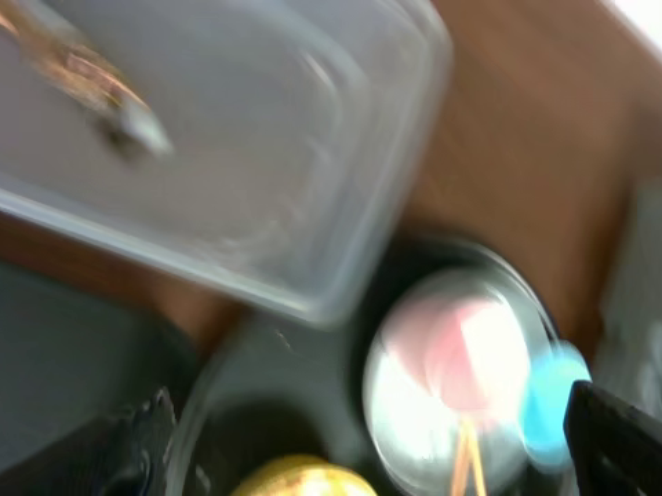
From where this photo was taken, how far away is point (x=578, y=66)?
Answer: Roughly 45.0cm.
Is point (x=352, y=465) nearer to the camera than point (x=59, y=374), or the other way round?
Answer: Point (x=59, y=374).
the depth at point (x=239, y=466)?
Answer: Roughly 31.6cm.
What's the distance to point (x=279, y=166) from the camera position?
Answer: Roughly 32.8cm.
How far into the scene is point (x=275, y=46), counting from the camera?
Answer: Roughly 32.5cm.
Work out how far point (x=264, y=303) is from the camera's viewpoint.
Answer: Roughly 32.2cm.
What distance is there between point (x=239, y=466) and point (x=59, y=374)?
Answer: Roughly 12.9cm.
How much distance lies between point (x=264, y=303) and point (x=275, y=46), point to point?
Answer: Roughly 18.4cm.
